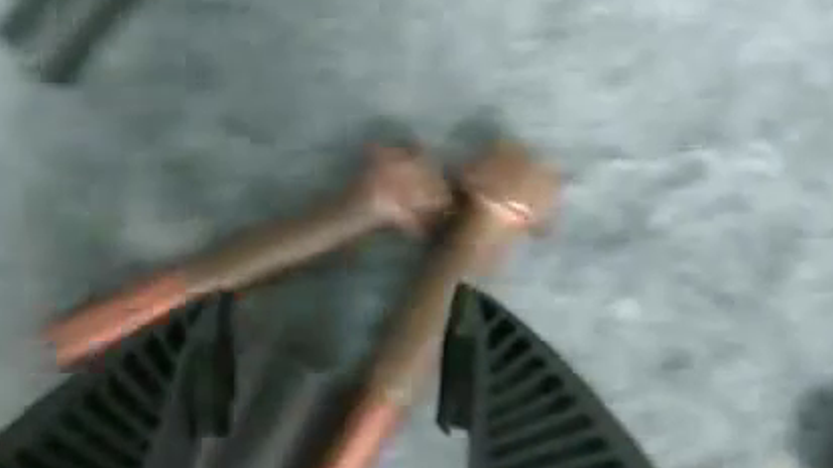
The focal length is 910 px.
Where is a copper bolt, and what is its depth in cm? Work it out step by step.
Position in the image: (400, 192)
Edges: (77, 309), (440, 173)
Size in the image = sqrt((440 - 77)**2 + (309 - 173)**2) = 388 px
Actual size ~ 6.7 cm
Distance from the camera = focal length * actual size / size in the image = 910 * 6.7 / 388 = 15.7 cm
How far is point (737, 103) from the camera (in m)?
0.158
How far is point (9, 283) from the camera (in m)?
0.164
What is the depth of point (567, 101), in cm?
16.1
